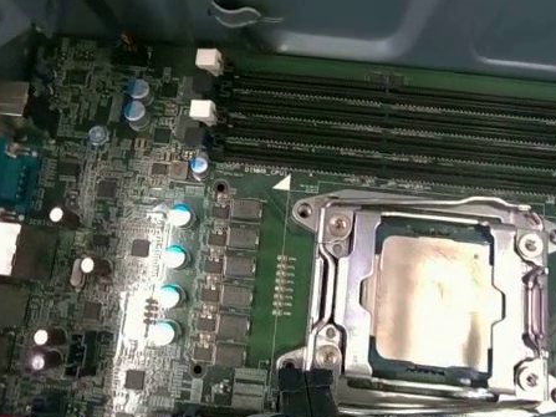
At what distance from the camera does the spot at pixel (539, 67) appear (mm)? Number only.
190
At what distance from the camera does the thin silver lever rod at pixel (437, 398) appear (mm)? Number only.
171
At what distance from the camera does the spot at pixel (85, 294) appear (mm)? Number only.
178
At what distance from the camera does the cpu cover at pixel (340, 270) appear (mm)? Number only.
175
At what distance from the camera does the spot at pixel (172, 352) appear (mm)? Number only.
174
